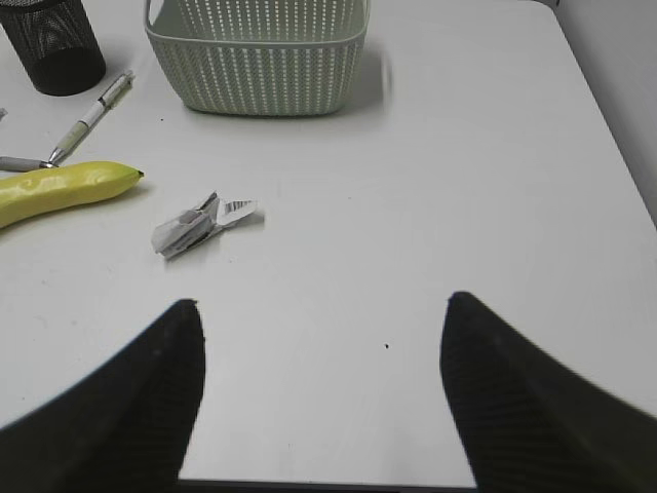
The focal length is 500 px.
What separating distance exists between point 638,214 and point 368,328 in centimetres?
25.9

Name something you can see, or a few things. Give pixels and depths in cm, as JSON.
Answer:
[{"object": "paper", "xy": [196, 227], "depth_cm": 39.8}]

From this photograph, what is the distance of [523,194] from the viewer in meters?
0.45

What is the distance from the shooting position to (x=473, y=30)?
0.61 m

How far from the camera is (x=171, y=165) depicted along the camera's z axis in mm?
472

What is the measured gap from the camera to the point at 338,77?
47.2 cm

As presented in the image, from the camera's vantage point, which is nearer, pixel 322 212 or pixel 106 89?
pixel 322 212

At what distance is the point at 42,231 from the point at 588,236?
0.45 m

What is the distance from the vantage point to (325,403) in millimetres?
334

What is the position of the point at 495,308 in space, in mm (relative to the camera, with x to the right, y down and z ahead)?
(123, 60, 377)

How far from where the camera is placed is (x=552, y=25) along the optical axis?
617mm

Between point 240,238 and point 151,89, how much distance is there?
0.764 feet

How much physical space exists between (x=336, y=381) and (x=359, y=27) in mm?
342

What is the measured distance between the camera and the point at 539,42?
0.59 m

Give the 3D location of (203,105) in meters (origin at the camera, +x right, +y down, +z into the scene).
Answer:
(-0.127, -0.122, 0.504)

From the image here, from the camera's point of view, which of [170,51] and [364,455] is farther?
[170,51]

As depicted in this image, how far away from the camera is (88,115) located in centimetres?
51.0

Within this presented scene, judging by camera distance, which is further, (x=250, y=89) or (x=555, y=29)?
(x=555, y=29)
